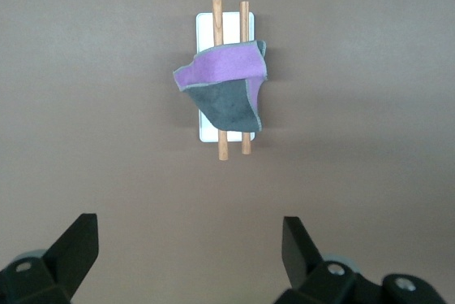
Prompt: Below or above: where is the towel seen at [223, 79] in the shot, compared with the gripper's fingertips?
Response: In the shot, the towel seen at [223, 79] is above the gripper's fingertips.

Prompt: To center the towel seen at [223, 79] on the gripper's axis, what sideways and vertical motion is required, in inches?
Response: Move the gripper 1.1 in to the right and 3.5 in up.

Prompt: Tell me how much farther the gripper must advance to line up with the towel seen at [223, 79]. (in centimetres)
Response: Something like 30.3 cm.

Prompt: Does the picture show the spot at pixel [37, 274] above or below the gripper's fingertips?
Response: In the picture, the spot at pixel [37, 274] is below the gripper's fingertips.

